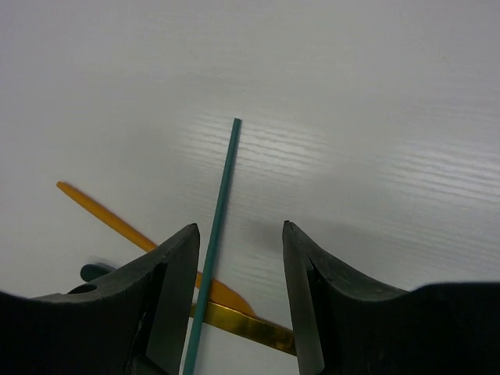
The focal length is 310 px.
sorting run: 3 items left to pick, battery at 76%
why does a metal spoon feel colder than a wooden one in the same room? metal conducts heat away from your hand faster than wood does.
How far is it, along the gripper's heading, from the fingertips to the thin green stick located at (223, 194)? Approx. 4.8 cm.
What is the separation between the fingertips and the orange stick located at (101, 207)? Approx. 13.5 cm.
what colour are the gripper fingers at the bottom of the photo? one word black
How far must the fingertips go to be at the gold blade located at (242, 324)? Approx. 9.1 cm.
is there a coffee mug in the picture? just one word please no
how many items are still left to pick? 3 items
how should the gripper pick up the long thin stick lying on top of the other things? grip it gently around the middle and lift it straight up so it doesn't drag the things under it.
which way to nudge the arm for the thin green stick located at (223, 194), left or right Left.
